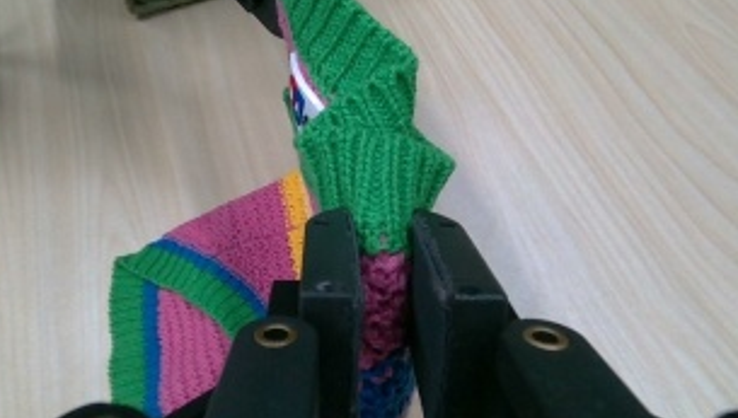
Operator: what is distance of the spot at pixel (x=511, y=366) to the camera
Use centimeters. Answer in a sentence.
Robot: From the lens, the spot at pixel (x=511, y=366) is about 6.5 centimeters away.
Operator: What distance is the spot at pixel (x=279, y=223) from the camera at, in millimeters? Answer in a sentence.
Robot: Looking through the camera, the spot at pixel (x=279, y=223) is about 265 millimeters away.
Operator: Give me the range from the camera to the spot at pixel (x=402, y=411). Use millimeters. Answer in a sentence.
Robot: Along the camera's viewing axis, the spot at pixel (x=402, y=411) is 94 millimeters out.
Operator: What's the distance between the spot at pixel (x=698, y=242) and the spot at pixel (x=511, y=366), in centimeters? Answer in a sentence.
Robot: The segment joining the spot at pixel (x=698, y=242) and the spot at pixel (x=511, y=366) has a length of 23.5 centimeters.
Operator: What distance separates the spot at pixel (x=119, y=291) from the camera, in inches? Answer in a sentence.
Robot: The spot at pixel (x=119, y=291) is at a depth of 9.8 inches.
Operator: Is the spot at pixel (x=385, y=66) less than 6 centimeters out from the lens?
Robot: nope
